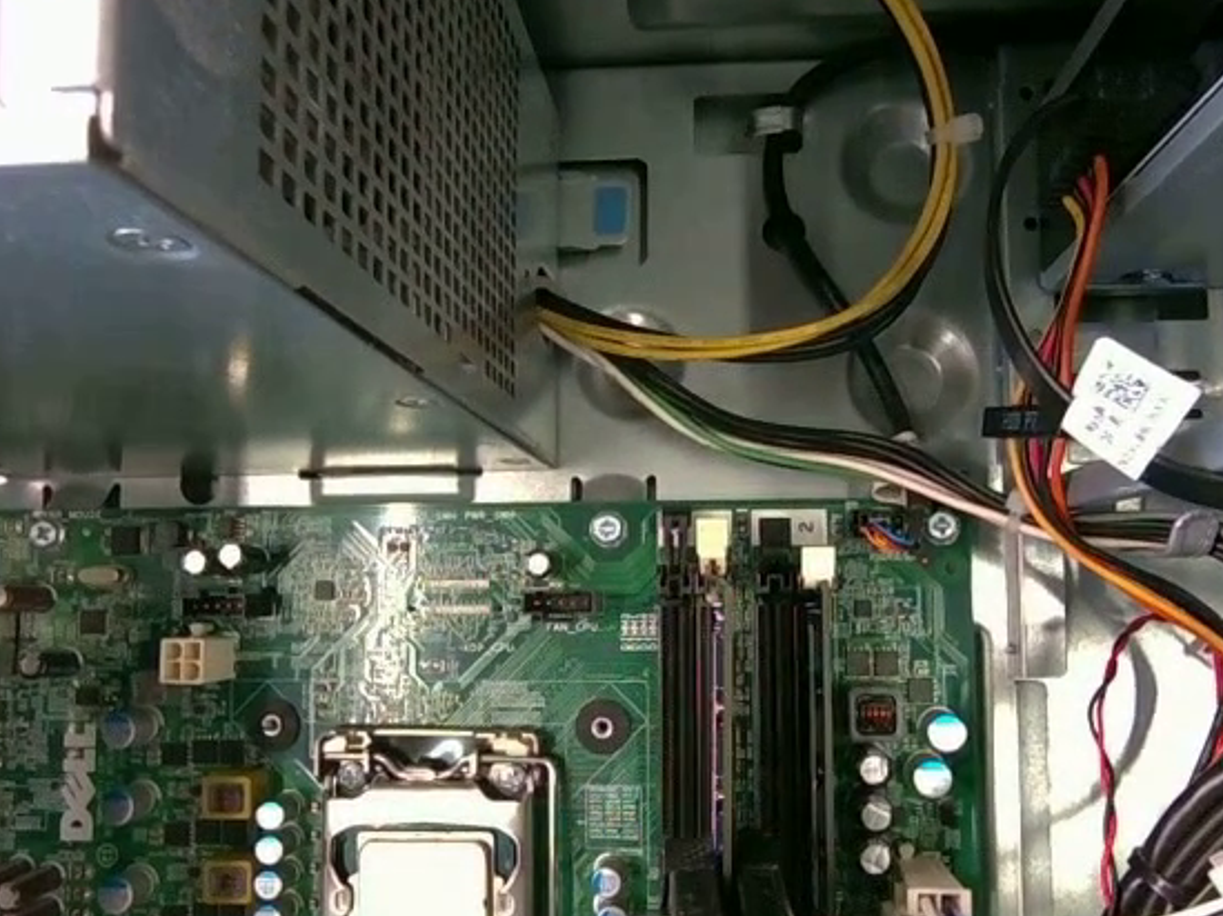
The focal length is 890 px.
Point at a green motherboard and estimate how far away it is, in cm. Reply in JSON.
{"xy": [181, 674], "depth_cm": 19.2}
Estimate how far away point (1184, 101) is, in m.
0.133
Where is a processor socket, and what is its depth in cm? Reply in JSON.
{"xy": [439, 817], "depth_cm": 18.8}
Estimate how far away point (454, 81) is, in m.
0.133
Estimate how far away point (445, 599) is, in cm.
19.7
